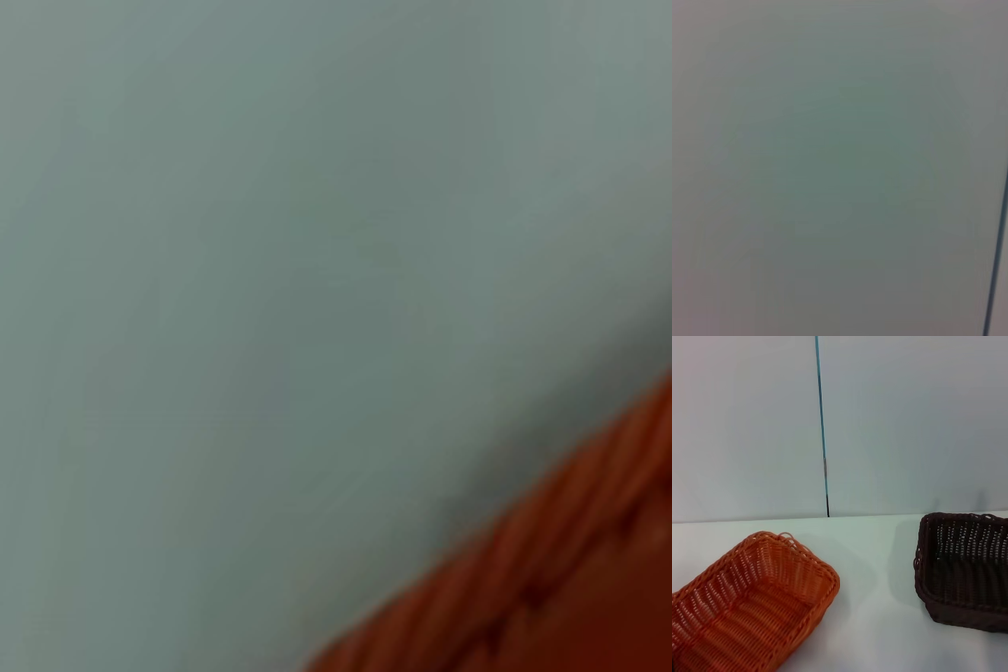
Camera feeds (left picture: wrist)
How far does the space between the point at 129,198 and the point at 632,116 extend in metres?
0.097

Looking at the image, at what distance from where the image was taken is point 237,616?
0.959ft

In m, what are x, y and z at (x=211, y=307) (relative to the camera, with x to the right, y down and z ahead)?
(-0.020, -0.005, 0.311)

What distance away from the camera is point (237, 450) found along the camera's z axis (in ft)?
0.993

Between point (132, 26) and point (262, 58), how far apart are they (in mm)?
23

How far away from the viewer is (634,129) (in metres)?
0.354

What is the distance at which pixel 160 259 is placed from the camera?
0.311m

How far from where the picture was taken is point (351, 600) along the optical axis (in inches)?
11.80

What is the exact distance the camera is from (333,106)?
333 mm

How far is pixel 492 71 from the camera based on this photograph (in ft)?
1.140

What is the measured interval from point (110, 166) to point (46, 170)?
0.41 inches

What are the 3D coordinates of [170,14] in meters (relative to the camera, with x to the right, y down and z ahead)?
(-0.028, -0.053, 0.329)

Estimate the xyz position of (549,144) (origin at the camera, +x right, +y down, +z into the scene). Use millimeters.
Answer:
(37, -33, 346)

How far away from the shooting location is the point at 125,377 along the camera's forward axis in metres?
0.301

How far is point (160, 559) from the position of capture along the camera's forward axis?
0.956 feet

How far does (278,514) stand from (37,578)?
4.0 cm

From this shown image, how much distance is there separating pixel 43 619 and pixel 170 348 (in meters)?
0.049

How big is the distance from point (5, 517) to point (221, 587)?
3.5cm
